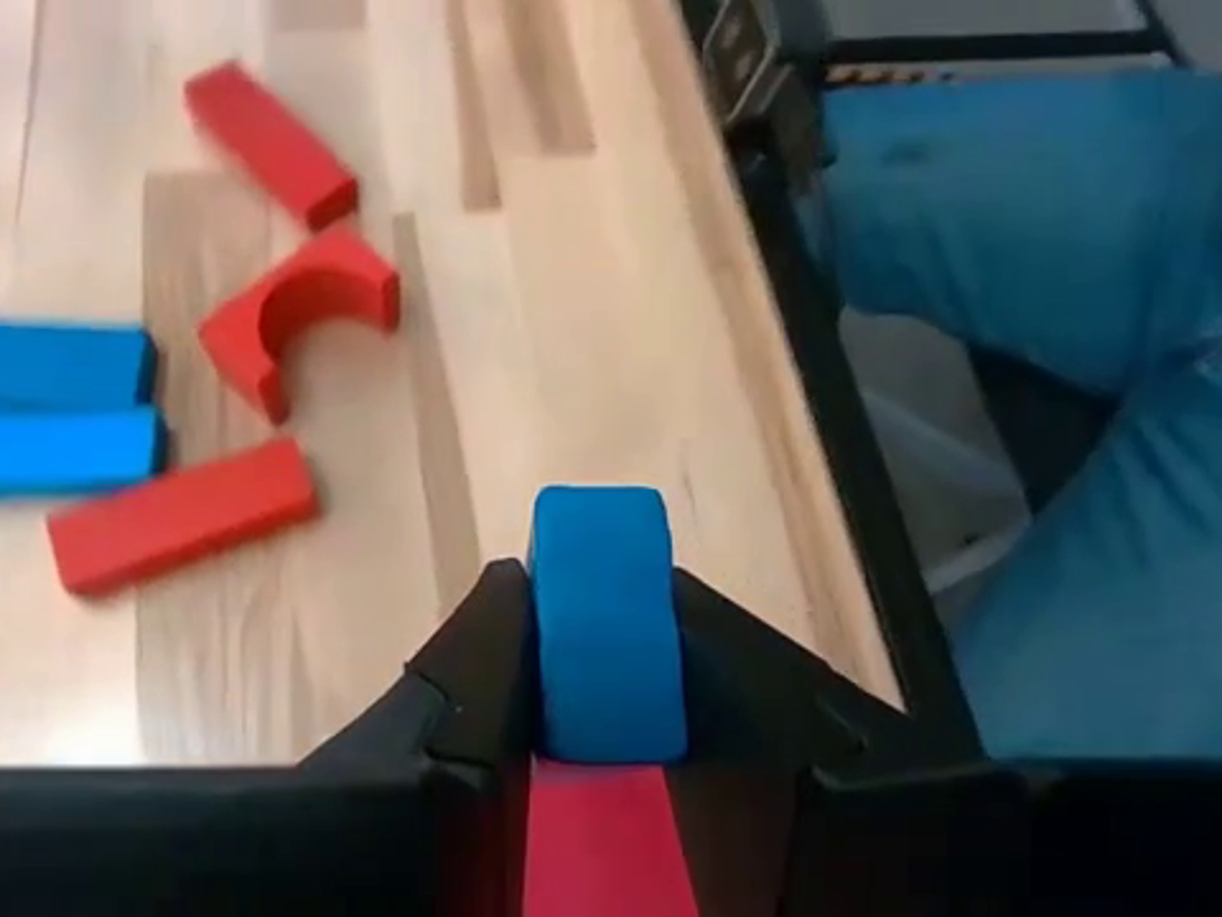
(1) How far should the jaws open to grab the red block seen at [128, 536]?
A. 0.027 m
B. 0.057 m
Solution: A
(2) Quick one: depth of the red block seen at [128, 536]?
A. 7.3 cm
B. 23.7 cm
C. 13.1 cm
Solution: B
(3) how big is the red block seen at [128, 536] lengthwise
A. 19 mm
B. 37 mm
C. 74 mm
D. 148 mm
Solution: C
